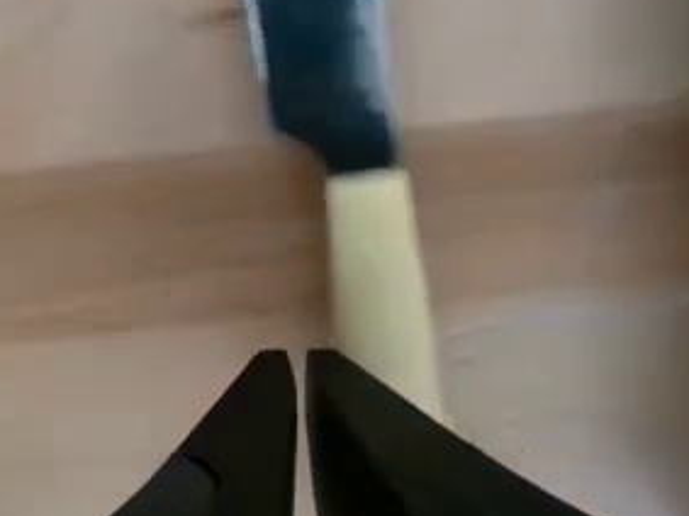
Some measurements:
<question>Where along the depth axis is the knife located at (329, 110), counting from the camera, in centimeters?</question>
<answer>Somewhere near 10.8 centimeters.</answer>
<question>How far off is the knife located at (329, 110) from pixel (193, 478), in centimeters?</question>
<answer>The distance is about 5.7 centimeters.</answer>
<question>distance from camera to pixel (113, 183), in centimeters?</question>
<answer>11.2 centimeters.</answer>
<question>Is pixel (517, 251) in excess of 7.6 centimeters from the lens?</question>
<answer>Yep.</answer>
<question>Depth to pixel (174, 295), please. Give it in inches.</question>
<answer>Pixel (174, 295) sits about 4.7 inches away.</answer>
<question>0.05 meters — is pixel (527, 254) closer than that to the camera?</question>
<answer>Nope.</answer>
